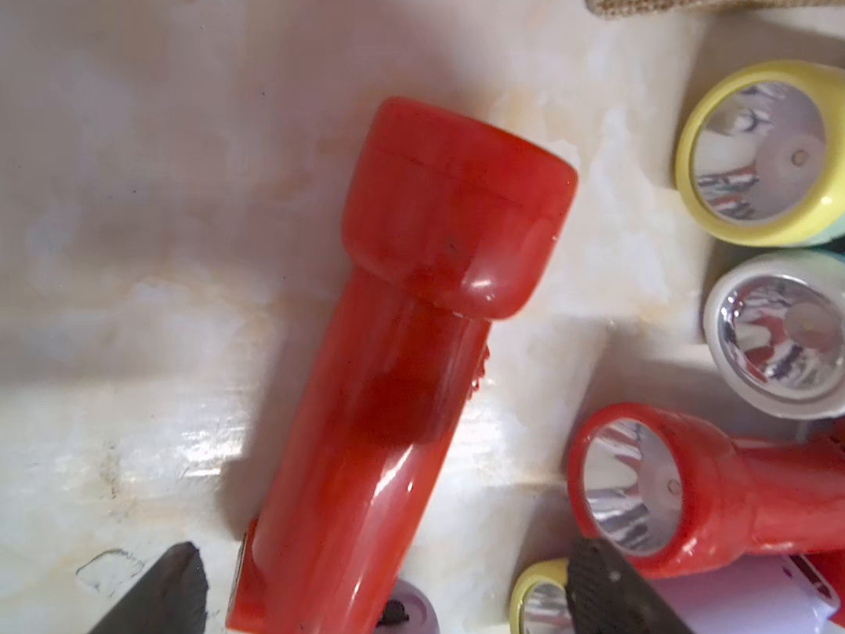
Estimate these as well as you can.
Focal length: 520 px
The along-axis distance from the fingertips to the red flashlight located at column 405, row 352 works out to 30 millimeters.
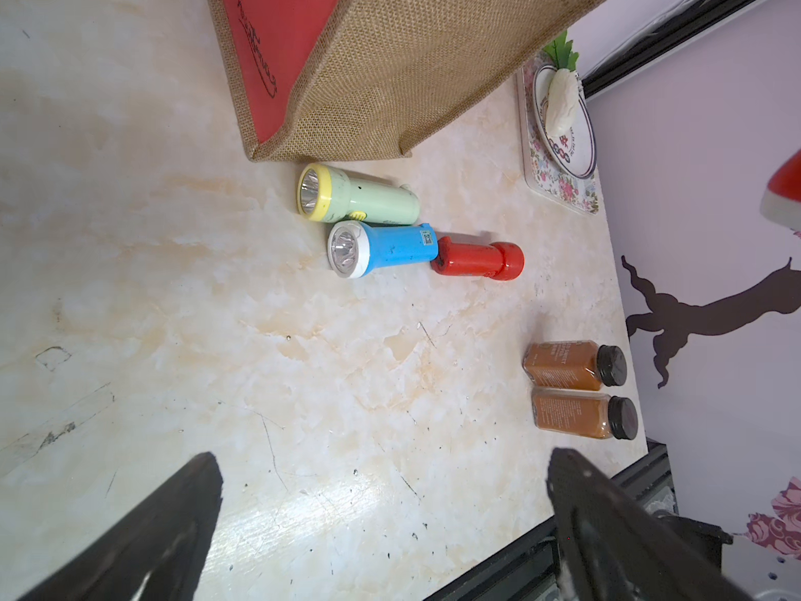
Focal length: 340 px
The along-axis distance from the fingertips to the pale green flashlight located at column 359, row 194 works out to 243 millimeters.
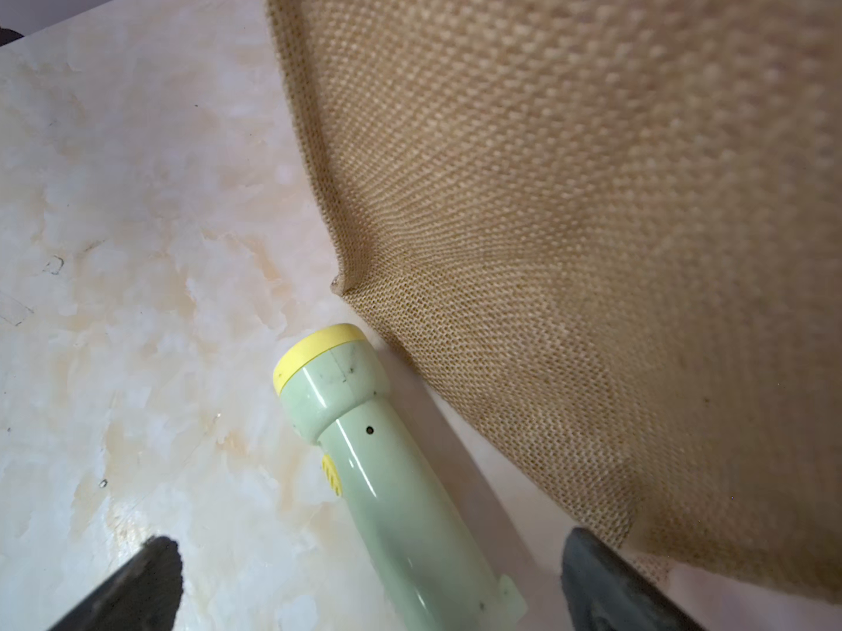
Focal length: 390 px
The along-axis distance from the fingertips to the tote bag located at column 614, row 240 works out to 20 millimeters.
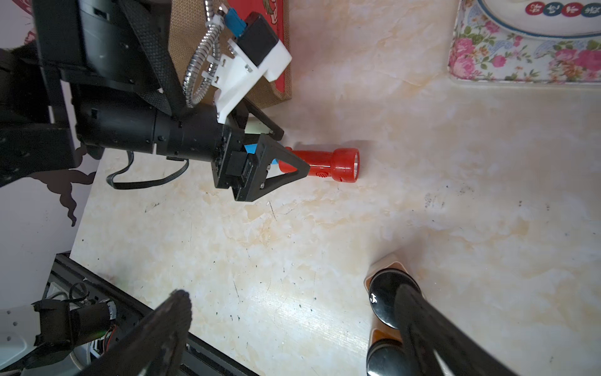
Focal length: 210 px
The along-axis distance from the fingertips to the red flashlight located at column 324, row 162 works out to 221 millimeters.
